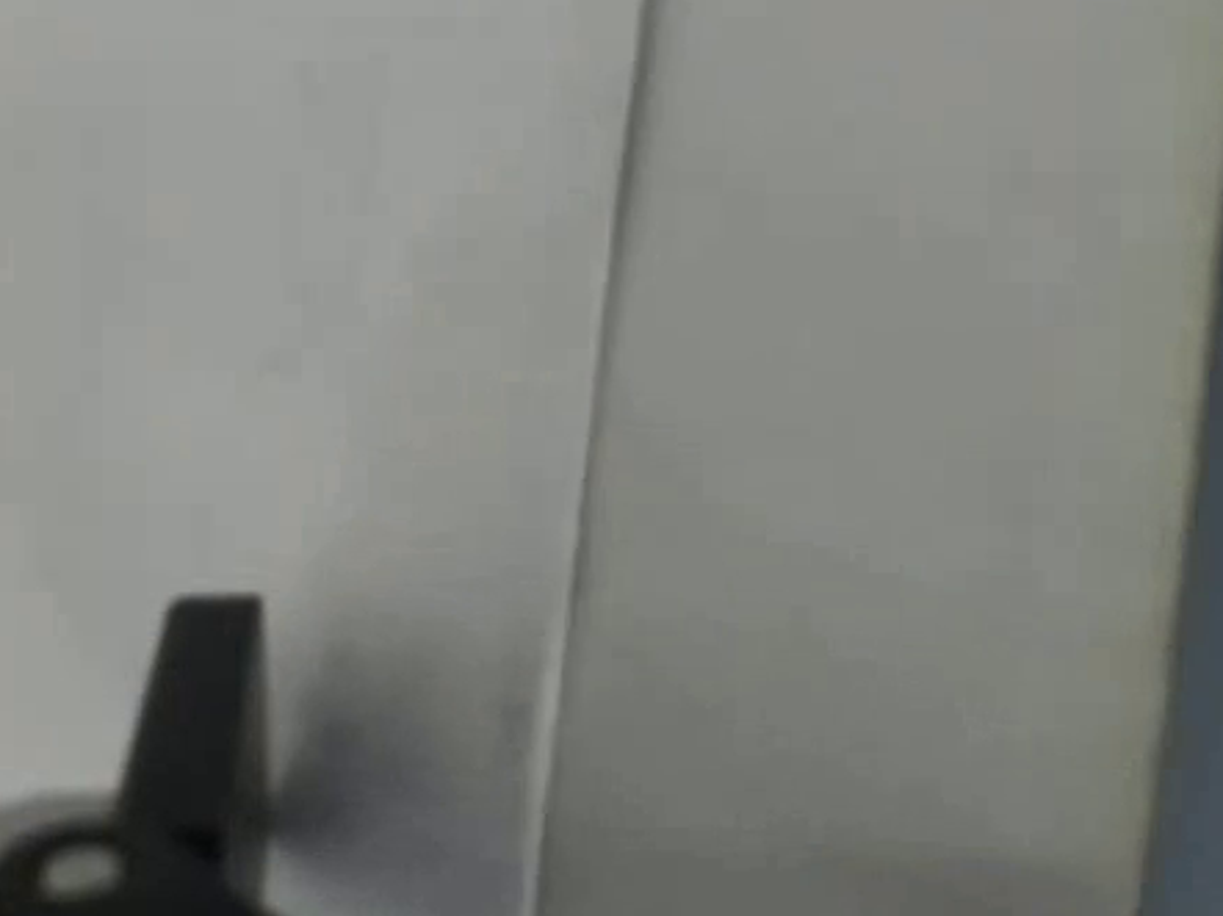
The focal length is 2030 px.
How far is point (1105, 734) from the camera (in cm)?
13.5
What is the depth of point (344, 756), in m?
0.158
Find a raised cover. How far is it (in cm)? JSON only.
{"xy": [911, 192], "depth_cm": 13.9}
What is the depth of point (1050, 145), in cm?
13.6
